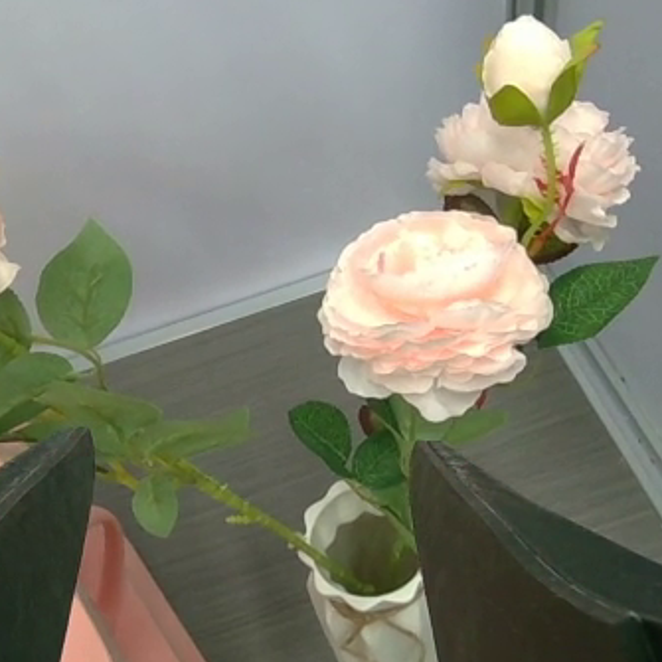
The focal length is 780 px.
Taking the big pink bloom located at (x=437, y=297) as the reference, is the vase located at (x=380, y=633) farther or closer from the camera's point of view?
farther
Which direction should the gripper move sideways to line up with the vase?
right
If the goal is to move the gripper away from the big pink bloom, is the correct sideways direction left or right?
left
